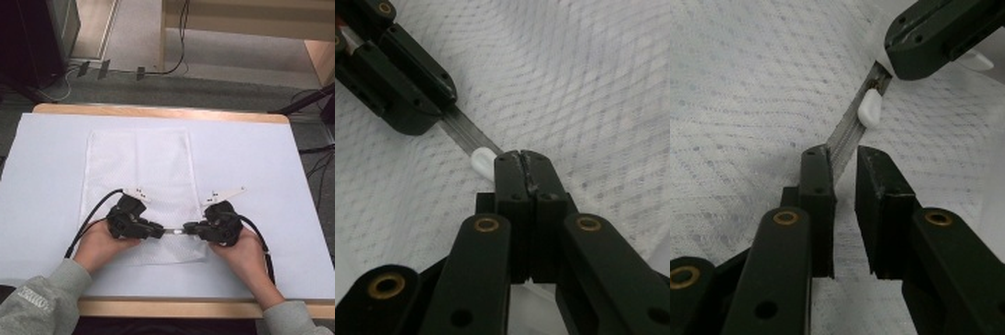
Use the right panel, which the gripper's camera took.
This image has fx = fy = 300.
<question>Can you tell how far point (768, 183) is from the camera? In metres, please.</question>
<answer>0.104 metres</answer>
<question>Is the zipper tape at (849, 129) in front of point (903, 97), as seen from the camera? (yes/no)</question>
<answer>yes</answer>
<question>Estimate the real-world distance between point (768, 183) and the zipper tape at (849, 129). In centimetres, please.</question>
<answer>4.2 centimetres</answer>
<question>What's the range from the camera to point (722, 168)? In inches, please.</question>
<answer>3.9 inches</answer>
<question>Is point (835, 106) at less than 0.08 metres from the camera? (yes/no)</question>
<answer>no</answer>
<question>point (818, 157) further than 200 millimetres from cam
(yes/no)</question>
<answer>no</answer>
